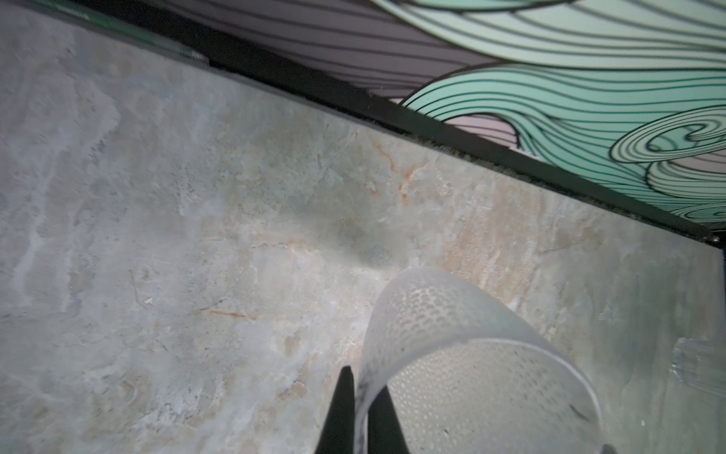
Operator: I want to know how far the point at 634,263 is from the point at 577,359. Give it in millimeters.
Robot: 174 mm
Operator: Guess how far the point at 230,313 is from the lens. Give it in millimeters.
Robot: 157 mm
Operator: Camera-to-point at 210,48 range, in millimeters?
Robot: 177 mm
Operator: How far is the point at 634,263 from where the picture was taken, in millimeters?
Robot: 351 mm
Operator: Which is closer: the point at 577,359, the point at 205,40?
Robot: the point at 205,40
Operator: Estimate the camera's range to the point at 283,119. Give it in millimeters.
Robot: 178 mm
